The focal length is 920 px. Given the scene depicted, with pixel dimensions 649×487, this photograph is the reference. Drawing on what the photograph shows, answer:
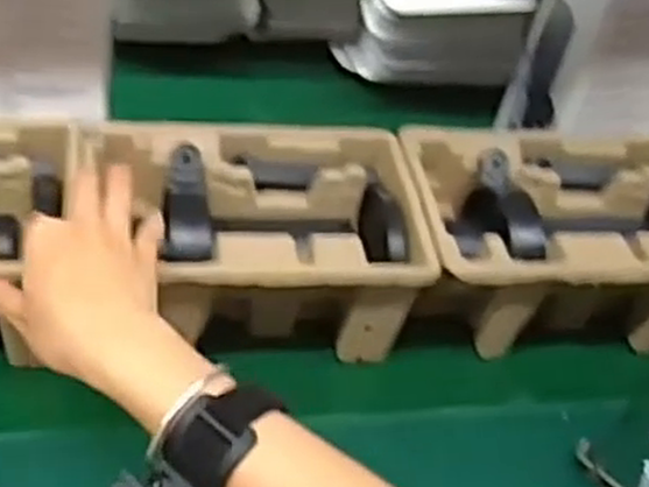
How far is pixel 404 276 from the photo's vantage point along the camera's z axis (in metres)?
0.58

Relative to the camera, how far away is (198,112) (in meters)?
0.93

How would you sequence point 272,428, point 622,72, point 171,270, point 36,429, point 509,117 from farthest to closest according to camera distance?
1. point 509,117
2. point 622,72
3. point 36,429
4. point 171,270
5. point 272,428

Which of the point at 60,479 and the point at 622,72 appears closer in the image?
the point at 60,479

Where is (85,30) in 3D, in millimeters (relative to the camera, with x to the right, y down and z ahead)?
(-158, -141, 595)

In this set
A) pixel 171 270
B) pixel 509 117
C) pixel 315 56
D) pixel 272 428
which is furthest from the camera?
pixel 315 56

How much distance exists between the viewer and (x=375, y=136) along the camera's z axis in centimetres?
67.3

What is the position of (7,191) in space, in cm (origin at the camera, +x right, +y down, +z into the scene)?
(-20.9, -3.4, 59.6)

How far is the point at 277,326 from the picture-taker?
0.65 m

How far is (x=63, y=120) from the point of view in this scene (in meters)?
0.61

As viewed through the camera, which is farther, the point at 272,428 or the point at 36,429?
the point at 36,429

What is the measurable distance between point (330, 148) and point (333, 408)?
0.19 m

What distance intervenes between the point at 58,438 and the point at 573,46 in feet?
1.51

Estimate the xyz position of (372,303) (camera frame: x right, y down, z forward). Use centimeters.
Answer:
(3.1, 3.9, 60.9)

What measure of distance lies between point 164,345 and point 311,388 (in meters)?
0.27

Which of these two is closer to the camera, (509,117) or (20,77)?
(20,77)

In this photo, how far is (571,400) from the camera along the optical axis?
2.215ft

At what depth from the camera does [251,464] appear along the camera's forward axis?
0.40m

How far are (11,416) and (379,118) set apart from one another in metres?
0.46

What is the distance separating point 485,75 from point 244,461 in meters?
0.53

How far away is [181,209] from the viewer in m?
0.59

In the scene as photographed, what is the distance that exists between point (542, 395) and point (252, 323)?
0.722 ft

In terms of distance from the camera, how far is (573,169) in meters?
0.69
